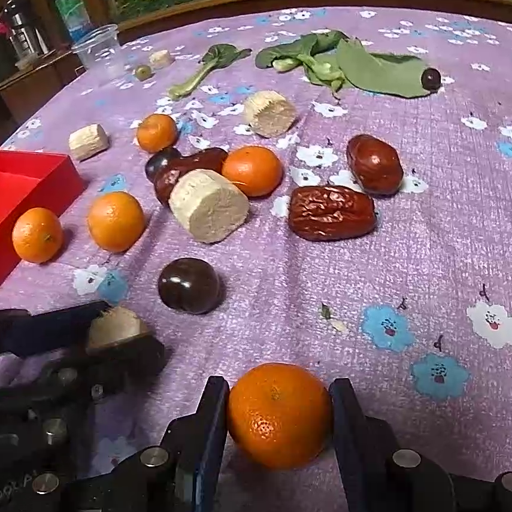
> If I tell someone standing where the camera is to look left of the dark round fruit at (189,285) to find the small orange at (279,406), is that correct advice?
No.
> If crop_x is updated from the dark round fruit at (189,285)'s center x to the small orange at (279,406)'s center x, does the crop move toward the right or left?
Right.
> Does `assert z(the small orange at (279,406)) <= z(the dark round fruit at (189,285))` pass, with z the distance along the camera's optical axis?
Yes.
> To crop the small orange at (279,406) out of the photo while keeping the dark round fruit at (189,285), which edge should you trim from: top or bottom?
Bottom.
